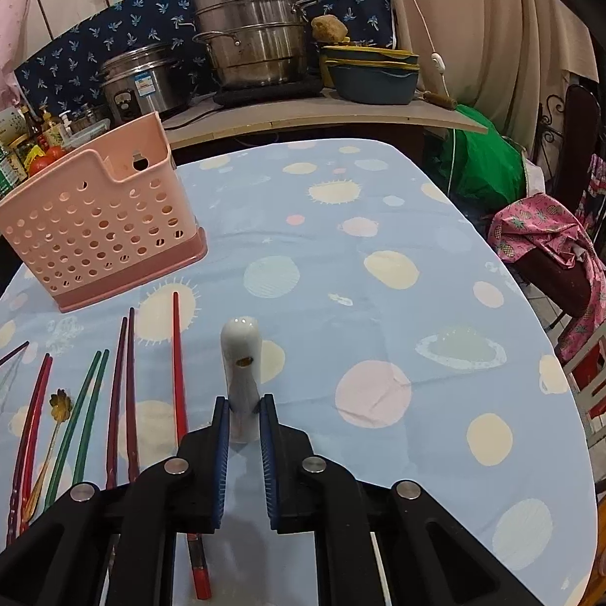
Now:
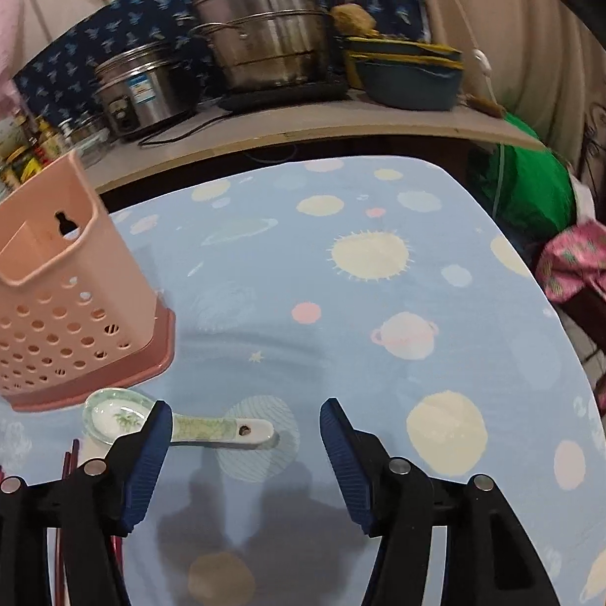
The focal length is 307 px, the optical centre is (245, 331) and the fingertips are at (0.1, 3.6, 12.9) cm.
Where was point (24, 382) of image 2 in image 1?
[88, 272]
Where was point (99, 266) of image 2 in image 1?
[172, 179]
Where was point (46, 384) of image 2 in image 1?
[107, 272]
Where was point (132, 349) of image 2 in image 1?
[183, 238]
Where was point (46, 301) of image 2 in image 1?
[135, 196]
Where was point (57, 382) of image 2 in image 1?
[118, 269]
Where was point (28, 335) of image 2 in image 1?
[111, 224]
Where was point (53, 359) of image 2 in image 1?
[123, 245]
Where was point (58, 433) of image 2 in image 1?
[113, 310]
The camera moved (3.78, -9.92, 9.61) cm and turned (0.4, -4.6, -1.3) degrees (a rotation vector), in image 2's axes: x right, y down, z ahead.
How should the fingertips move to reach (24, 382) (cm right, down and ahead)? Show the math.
Same point in image 1: (88, 272)
Lens distortion: too large to triangulate
Depth by eye ≈ 18.9 cm
Right of the camera ≈ -17.0 cm
Down from the camera ≈ 3.9 cm
From the fingertips = (right, down, depth) − fingertips = (-17.0, 3.9, 18.9) − (0.1, 3.6, 12.9) = (-17.1, 0.3, 6.0) cm
Between the fingers? no
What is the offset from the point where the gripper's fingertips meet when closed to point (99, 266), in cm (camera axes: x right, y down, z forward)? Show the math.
Same point in image 1: (172, 179)
Lens distortion: large, but it has little effect on this depth
With the camera's turn undone = (172, 179) rotated by (-0.4, 4.6, 1.3) degrees = (201, 183)
Parallax in x = 201 − 99 = 102 px
Pixels from centre = 201 − 245 = -44 px
Depth = (focal length × move right − pixels from centre × move ahead) ÷ parallax = (307 × 3.78 − (-44) × 9.61) ÷ 102 = (1160.46 − (-422.84)) ÷ 102 = 1583.3 ÷ 102 = 15.5 cm
Right of the camera ≈ -8.2 cm
Down from the camera ≈ -3.6 cm
From the fingertips = (right, down, depth) − fingertips = (-8.2, -3.6, 15.5) − (0.1, 3.6, 12.9) = (-8.3, -7.2, 2.6) cm
Between the fingers? no
